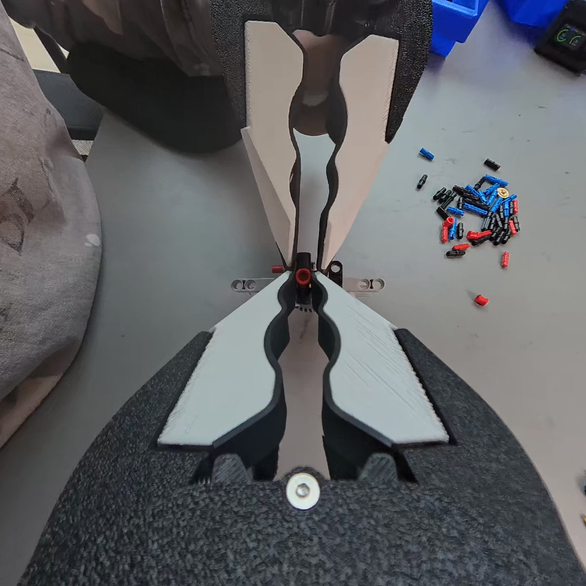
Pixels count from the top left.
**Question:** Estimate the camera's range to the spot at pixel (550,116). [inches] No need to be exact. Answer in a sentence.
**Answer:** The photo places the spot at pixel (550,116) at a depth of 14in.

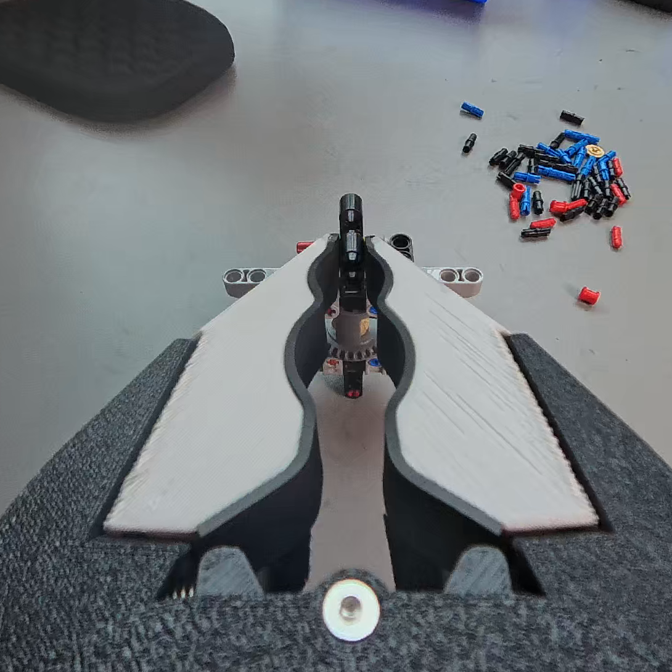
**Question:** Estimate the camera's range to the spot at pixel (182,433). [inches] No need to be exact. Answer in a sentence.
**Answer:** The photo places the spot at pixel (182,433) at a depth of 3in.

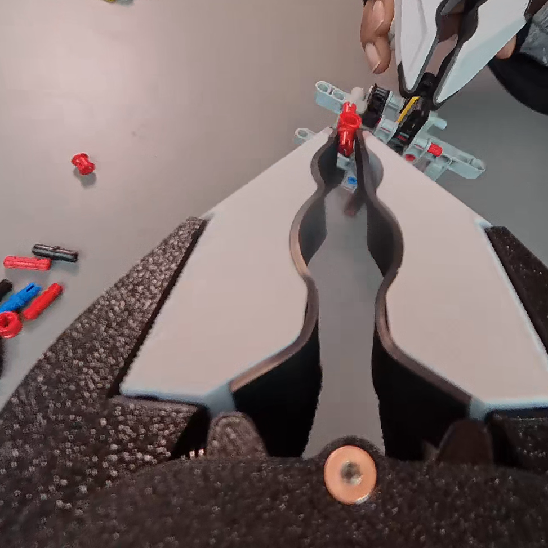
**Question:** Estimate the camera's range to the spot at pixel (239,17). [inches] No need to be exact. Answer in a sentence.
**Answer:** The photo places the spot at pixel (239,17) at a depth of 12in.

